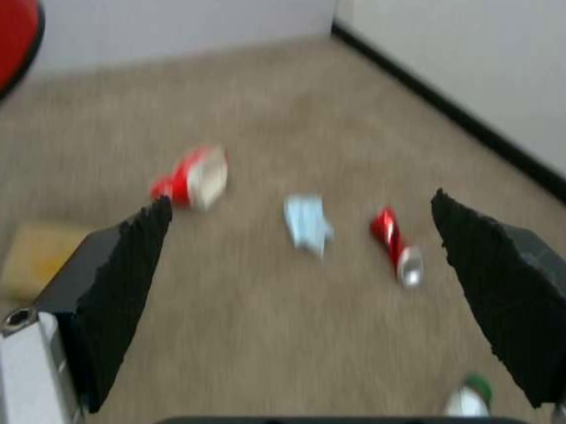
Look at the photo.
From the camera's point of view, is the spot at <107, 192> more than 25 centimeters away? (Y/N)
Y.
